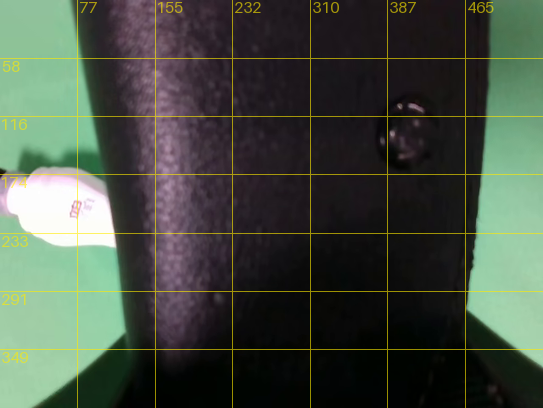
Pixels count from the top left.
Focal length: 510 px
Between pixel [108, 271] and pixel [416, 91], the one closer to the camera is pixel [416, 91].
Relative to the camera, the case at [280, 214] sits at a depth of 2.7 in.
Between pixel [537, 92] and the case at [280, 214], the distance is 10.7 in.
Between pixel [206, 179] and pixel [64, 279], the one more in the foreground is pixel [206, 179].
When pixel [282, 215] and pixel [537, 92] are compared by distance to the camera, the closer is pixel [282, 215].
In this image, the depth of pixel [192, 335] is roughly 2.7 in.
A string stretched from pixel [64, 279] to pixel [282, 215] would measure 11.7 in.
